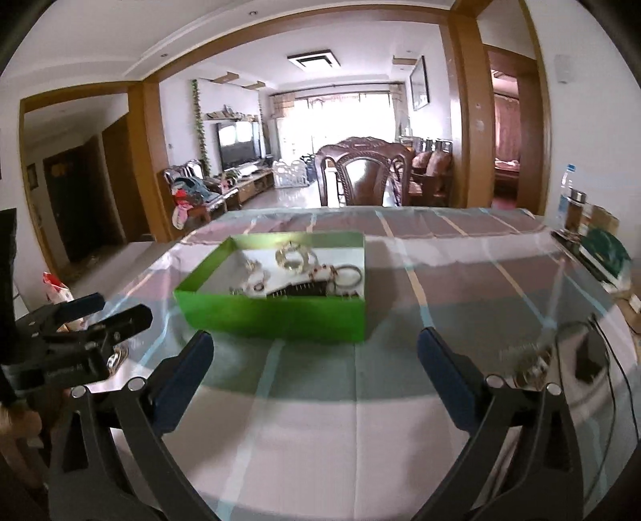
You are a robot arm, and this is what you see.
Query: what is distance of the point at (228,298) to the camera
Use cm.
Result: 30.0cm.
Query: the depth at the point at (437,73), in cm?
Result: 223.4cm.
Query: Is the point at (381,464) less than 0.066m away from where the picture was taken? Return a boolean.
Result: False
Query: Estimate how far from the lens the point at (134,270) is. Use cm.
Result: 237.0cm.
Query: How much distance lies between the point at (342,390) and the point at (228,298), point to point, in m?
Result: 0.179m.
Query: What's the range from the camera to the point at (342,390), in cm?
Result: 24.6cm.
